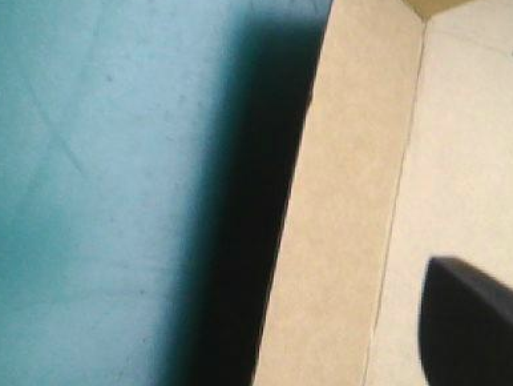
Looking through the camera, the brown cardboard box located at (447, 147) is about 34.6 cm away.
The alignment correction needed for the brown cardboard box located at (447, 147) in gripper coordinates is 14.5 cm right and 5.3 cm down.
